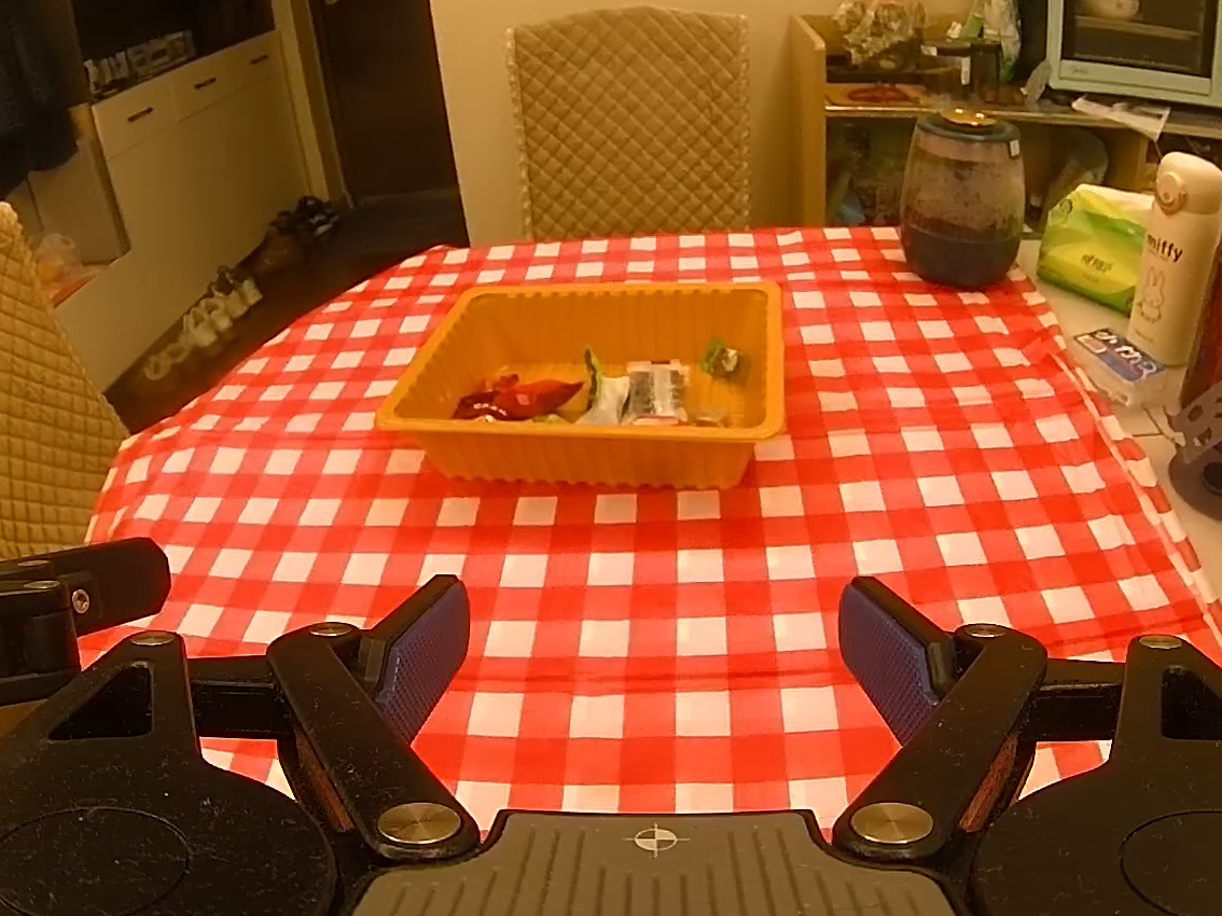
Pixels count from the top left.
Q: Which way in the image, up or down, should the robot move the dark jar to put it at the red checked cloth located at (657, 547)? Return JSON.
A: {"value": "down"}
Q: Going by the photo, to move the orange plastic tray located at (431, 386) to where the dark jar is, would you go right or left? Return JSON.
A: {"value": "right"}
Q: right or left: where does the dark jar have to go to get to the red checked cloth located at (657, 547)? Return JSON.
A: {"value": "left"}
